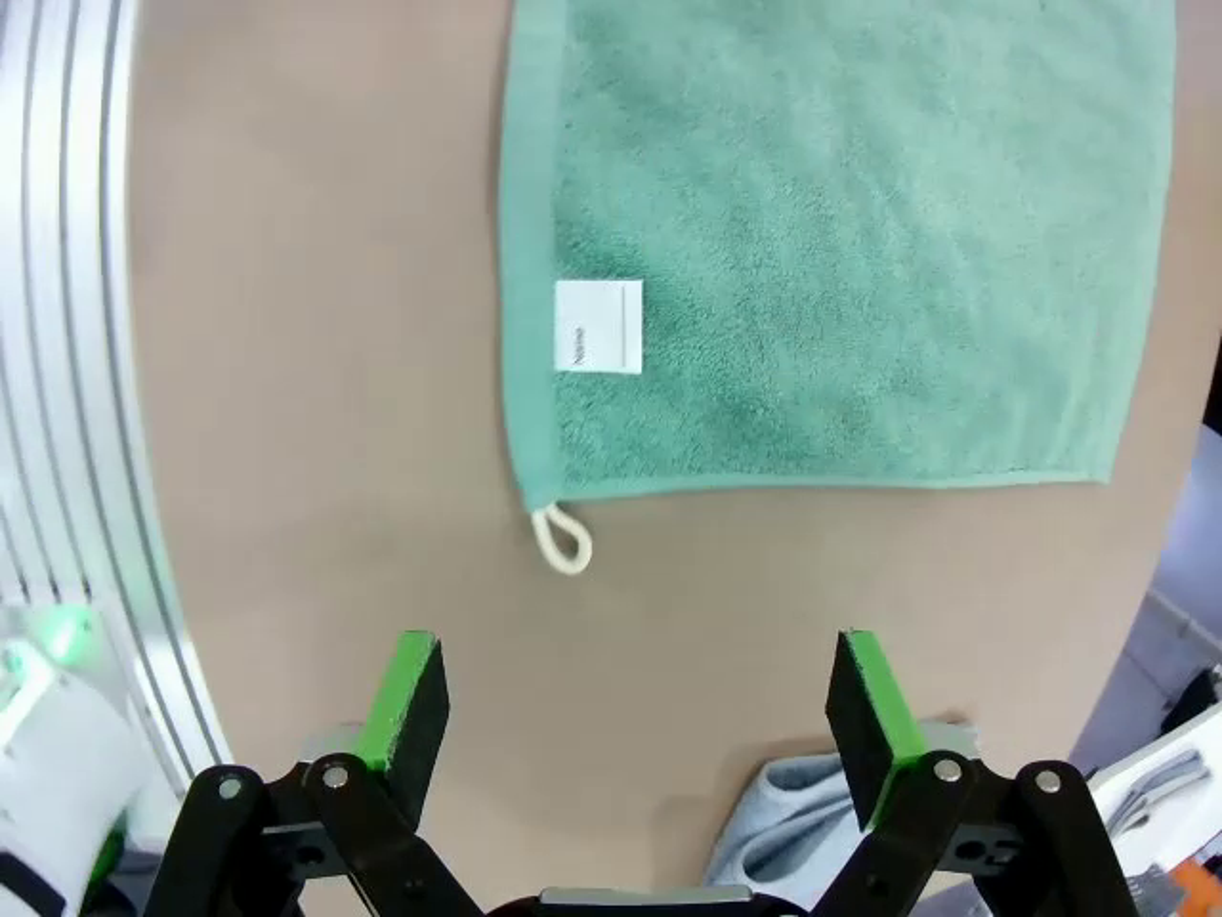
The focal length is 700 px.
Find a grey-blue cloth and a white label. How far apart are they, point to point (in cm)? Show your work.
Grey-blue cloth: pixel (802, 818), depth ≈ 36.3 cm
White label: pixel (596, 325), depth ≈ 23.6 cm
Difference across the image ≈ 28.1 cm
Depth difference = 36.3 - 23.6 = 12.7 cm
Distance = sqrt(difference across the image^2 + depth difference^2) = sqrt(28.1^2 + 12.7^2) = 30.8 cm
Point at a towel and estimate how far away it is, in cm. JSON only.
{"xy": [858, 249], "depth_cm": 25.2}
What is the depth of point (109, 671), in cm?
37.7
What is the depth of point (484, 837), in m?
0.329
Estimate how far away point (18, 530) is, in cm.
33.5
